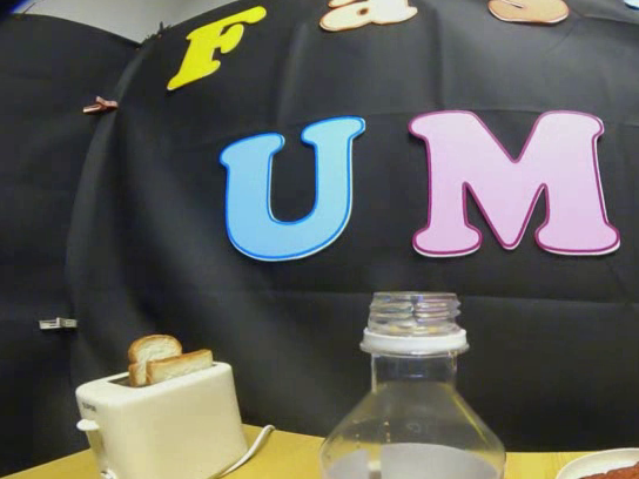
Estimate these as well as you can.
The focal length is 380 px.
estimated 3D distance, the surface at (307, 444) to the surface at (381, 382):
47.9cm
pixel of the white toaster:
(162, 436)
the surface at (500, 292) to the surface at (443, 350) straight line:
49.7cm
